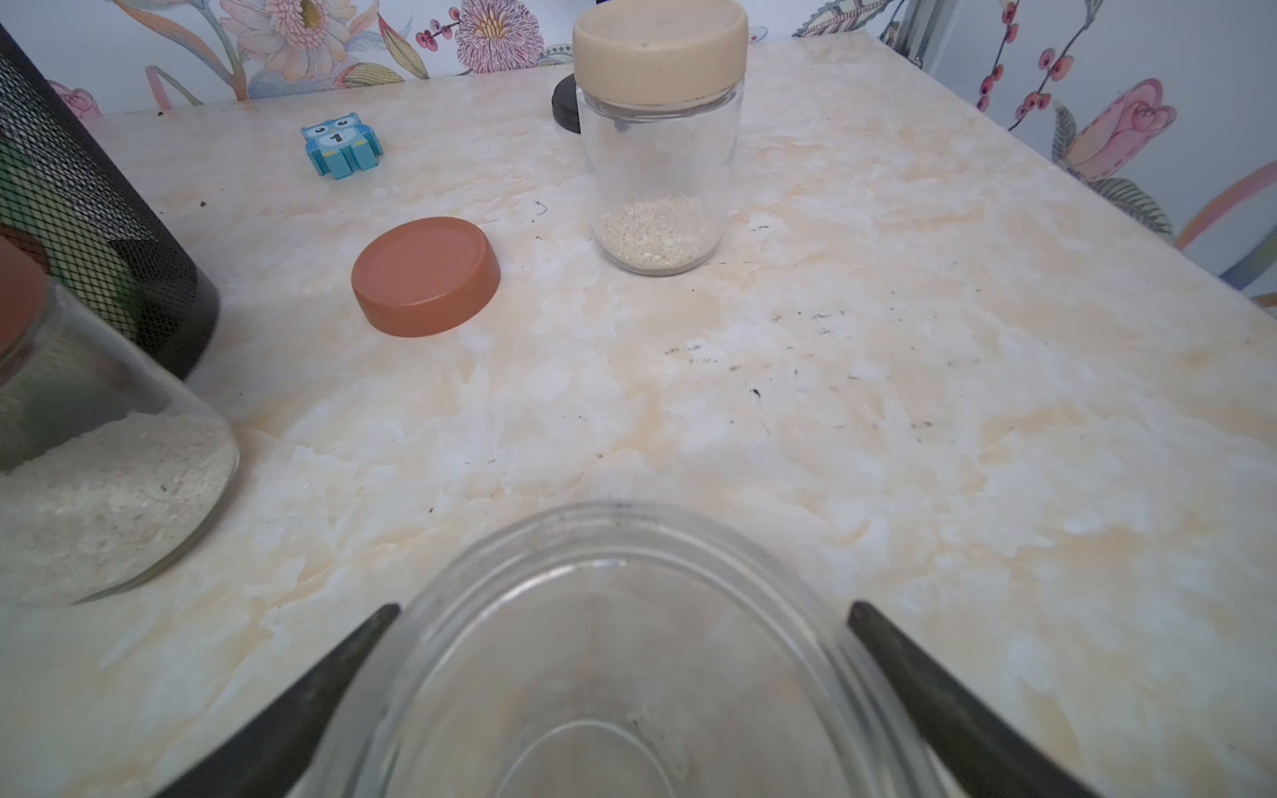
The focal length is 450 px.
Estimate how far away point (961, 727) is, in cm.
6.4
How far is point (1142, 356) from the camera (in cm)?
22.2
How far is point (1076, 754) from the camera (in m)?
0.135
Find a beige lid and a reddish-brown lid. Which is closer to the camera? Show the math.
Beige lid: pixel (654, 51), depth ≈ 18.9 cm
Reddish-brown lid: pixel (427, 272), depth ≈ 26.0 cm
Comparison: 18.9 < 26.0
Answer: beige lid
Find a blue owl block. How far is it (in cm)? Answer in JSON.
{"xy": [343, 147], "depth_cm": 36.4}
